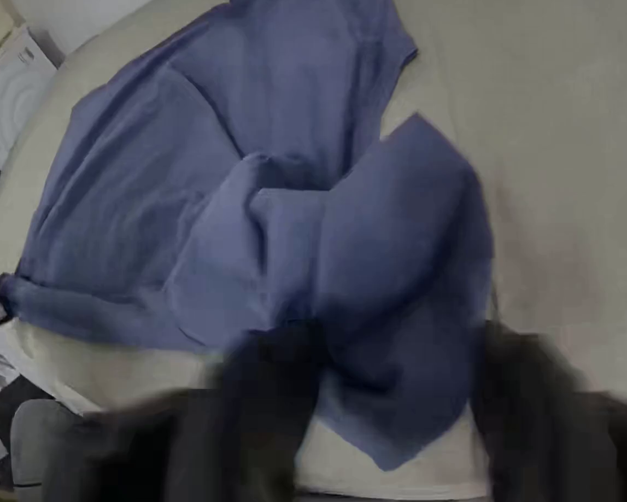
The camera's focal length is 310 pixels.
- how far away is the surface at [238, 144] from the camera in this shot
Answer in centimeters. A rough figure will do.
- 24 centimetres
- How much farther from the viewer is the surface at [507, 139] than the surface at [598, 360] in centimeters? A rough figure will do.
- 5 centimetres
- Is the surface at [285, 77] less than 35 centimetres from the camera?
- yes
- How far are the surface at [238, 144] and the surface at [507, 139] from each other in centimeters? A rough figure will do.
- 20 centimetres
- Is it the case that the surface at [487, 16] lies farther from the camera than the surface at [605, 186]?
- yes
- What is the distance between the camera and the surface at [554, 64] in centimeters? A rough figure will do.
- 15 centimetres
